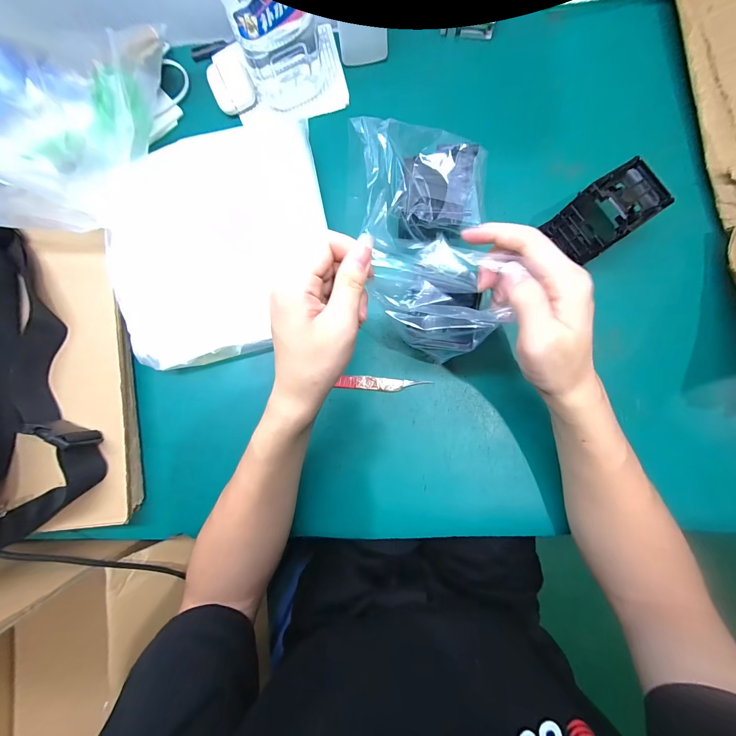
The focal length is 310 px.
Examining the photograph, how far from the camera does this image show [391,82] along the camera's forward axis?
37.5 centimetres

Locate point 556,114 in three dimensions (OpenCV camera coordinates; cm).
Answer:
(21.8, -29.3, 36.4)

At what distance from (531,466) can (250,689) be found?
32.3cm

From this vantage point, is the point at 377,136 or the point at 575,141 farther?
the point at 575,141

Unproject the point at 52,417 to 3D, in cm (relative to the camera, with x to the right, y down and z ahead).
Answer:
(-33.3, 5.3, 33.2)

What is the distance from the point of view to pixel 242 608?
11.36 inches

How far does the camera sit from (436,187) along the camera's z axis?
29.3 centimetres

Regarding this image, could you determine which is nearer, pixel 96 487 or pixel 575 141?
pixel 96 487

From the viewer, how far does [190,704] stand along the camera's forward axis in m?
0.216

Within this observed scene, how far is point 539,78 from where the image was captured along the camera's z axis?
365 mm

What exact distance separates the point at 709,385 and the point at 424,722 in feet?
1.334

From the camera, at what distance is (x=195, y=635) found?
0.833 ft

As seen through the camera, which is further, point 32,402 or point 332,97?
point 332,97

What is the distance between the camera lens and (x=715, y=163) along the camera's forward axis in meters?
0.324

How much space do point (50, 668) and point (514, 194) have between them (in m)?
1.138

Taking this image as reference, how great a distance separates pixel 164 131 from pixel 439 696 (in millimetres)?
625

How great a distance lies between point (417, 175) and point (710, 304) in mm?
332

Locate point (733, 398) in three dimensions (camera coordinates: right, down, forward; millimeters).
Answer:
(377, 31, 324)

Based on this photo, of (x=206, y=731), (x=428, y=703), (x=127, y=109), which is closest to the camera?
(x=206, y=731)

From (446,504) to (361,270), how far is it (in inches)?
10.31

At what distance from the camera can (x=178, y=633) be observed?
0.870 feet

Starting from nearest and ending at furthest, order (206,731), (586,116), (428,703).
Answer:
(206,731) → (428,703) → (586,116)

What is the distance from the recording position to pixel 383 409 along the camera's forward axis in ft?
1.119
